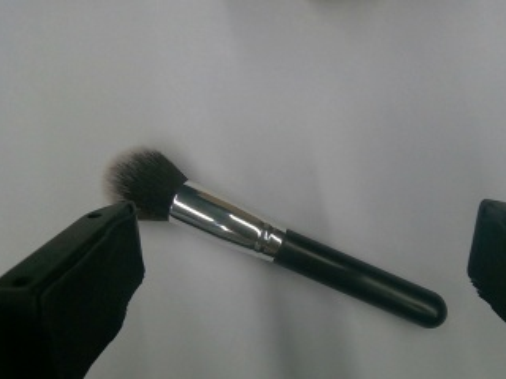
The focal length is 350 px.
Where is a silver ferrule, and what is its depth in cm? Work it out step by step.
Pixel: (200, 210)
Edge pixels: (174, 199), (280, 243)
Span in the image = √((280 - 174)² + (243 - 199)²) = 115 px
Real span ≈ 5.1 cm
Depth = focal length · real span / span in the image = 350 · 5.1 / 115 = 15.5 cm
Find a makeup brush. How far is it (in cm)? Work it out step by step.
Pixel: (146, 180)
Edge pixels: (112, 166), (425, 326)
Span in the image = √((425 - 112)² + (326 - 166)²) = 352 px
Real span ≈ 15.4 cm
Depth = focal length · real span / span in the image = 350 · 15.4 / 352 = 15.3 cm
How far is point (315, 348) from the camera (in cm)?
16.3
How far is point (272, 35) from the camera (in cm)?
18.1
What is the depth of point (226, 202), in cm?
15.6
